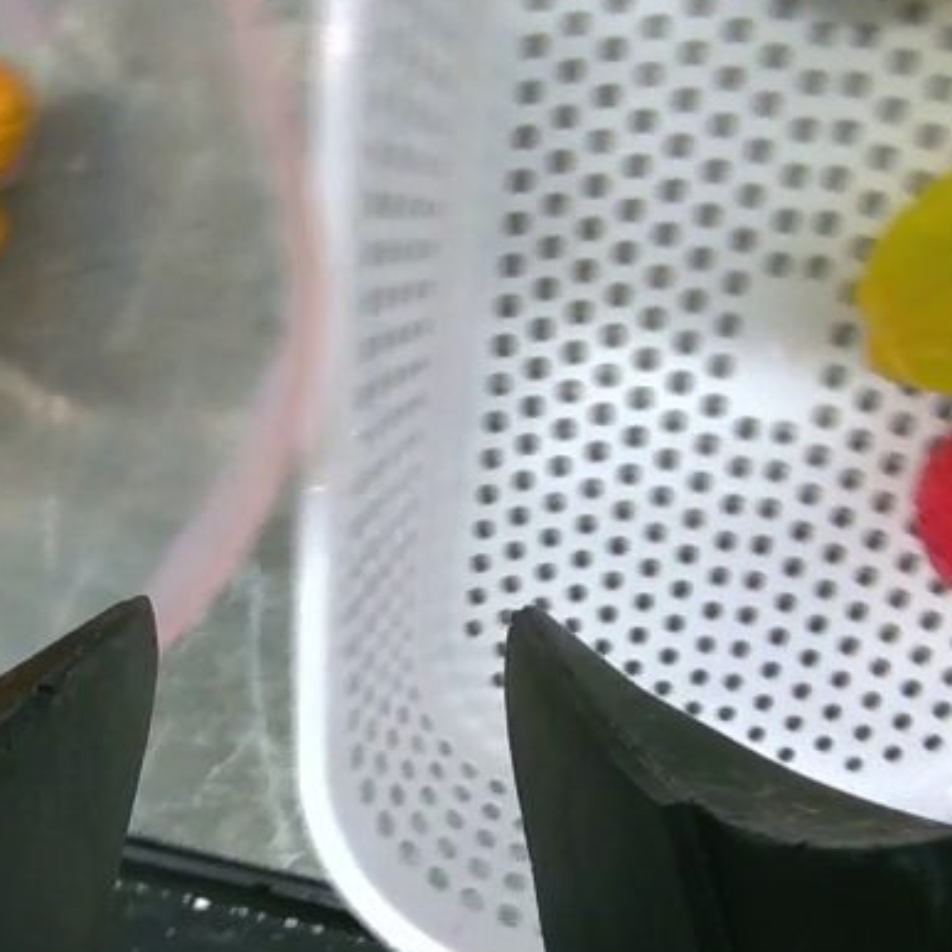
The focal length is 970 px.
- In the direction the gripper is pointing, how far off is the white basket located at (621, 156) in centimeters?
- 17 cm
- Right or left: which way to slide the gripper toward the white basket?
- right
